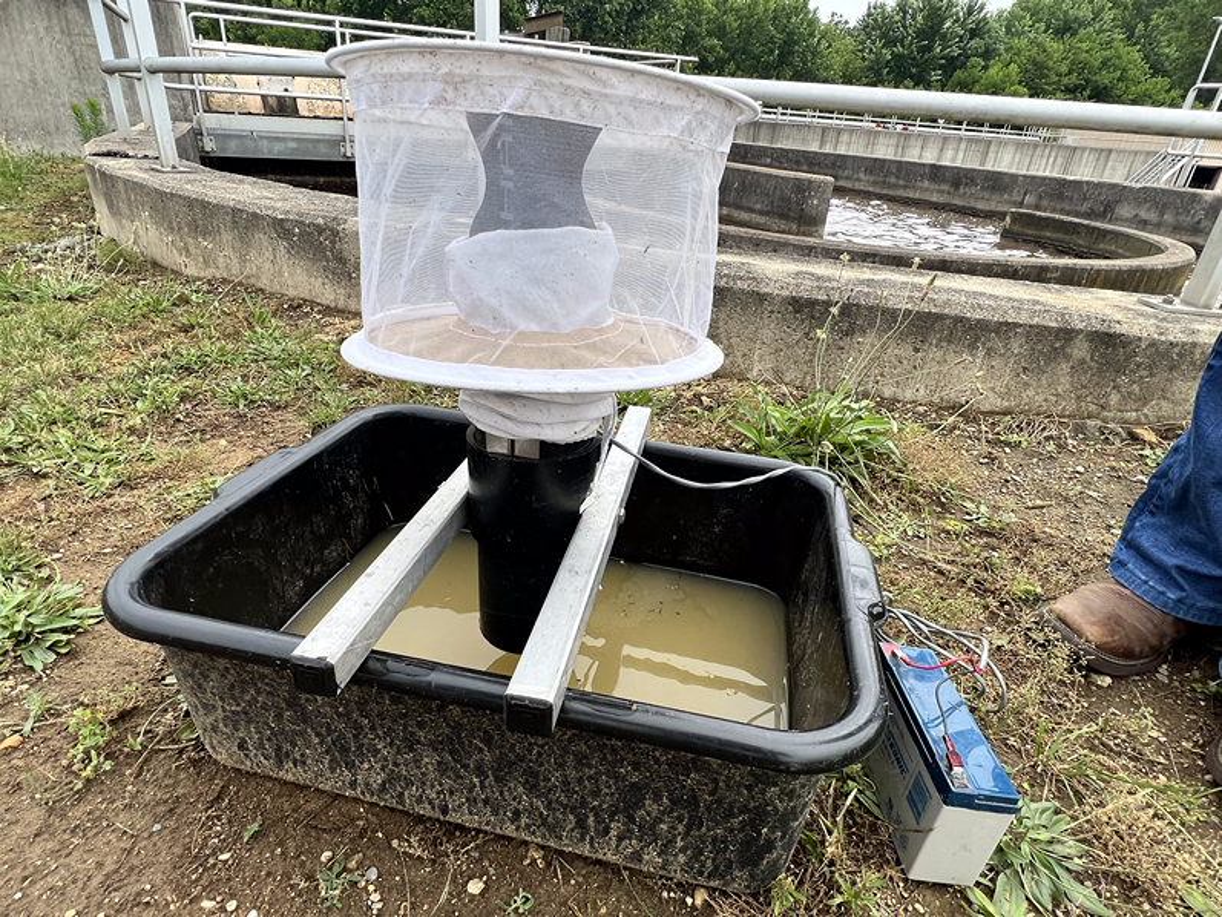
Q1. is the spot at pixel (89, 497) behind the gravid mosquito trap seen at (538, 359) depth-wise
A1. Yes

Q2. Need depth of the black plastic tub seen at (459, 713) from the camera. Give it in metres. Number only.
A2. 0.493

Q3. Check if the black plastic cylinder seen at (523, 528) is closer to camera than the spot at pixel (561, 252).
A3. No

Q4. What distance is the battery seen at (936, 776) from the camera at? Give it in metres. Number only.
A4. 0.522

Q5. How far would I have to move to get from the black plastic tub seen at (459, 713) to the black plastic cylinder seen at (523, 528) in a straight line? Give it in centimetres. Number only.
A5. 13.8

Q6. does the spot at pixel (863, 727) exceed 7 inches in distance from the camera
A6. Yes

